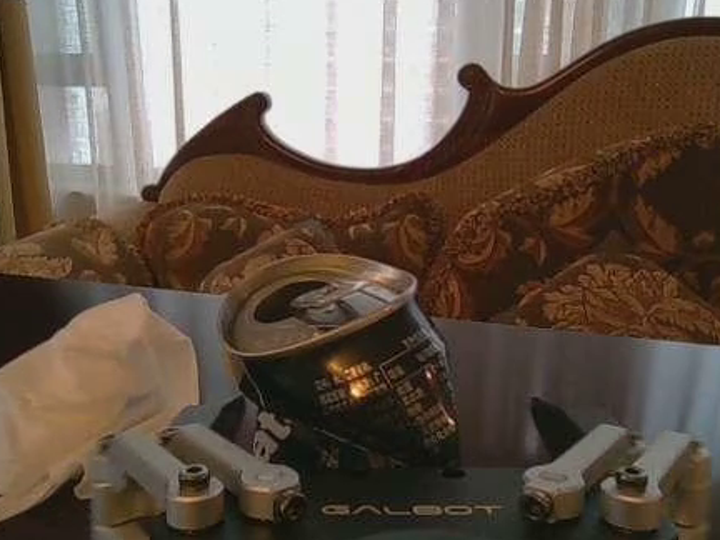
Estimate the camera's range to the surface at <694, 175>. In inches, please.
49.3
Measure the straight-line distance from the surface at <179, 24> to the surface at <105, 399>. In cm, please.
231.8
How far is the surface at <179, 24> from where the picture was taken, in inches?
90.9
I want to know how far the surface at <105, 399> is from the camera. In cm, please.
25.8
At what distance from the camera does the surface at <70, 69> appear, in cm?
249.8
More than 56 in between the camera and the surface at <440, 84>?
yes
